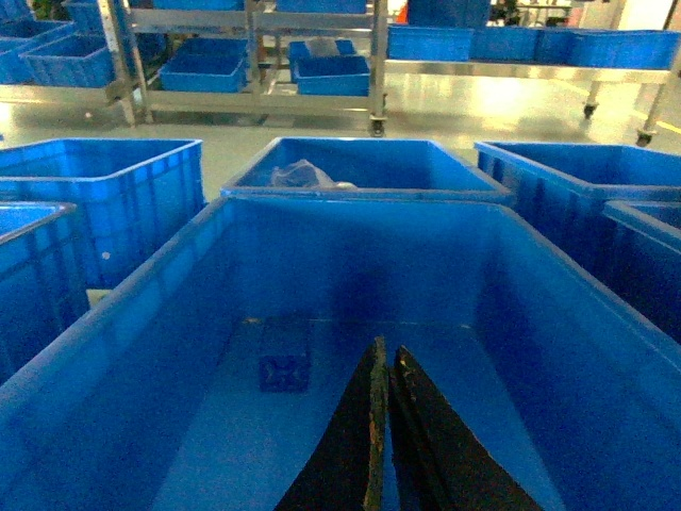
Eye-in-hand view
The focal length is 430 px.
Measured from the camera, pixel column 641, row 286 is four hundred forty-two millimetres away.
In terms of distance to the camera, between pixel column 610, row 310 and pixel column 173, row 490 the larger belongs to pixel column 173, row 490.
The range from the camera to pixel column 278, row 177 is seven hundred forty-four millimetres.
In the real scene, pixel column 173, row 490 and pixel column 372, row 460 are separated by three hundred nineteen millimetres, point to point.
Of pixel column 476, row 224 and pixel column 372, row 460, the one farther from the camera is pixel column 476, row 224.
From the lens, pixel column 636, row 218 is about four hundred thirty-two millimetres away.
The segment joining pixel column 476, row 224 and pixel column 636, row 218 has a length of one hundred fifty-eight millimetres.
